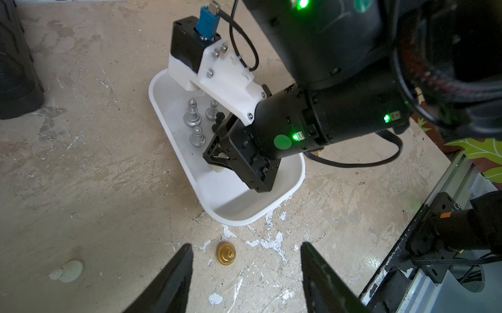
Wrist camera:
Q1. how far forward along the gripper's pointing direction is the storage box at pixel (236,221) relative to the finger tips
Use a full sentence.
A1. The axial distance from the jaws to the storage box at pixel (236,221) is 0.087 m.

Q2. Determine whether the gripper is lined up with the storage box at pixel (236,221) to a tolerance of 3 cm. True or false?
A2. false

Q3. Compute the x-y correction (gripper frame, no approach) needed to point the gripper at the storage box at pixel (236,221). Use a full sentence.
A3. To line the gripper up with the storage box at pixel (236,221) in its own frame, it should move 0.015 m to the left and 0.070 m down.

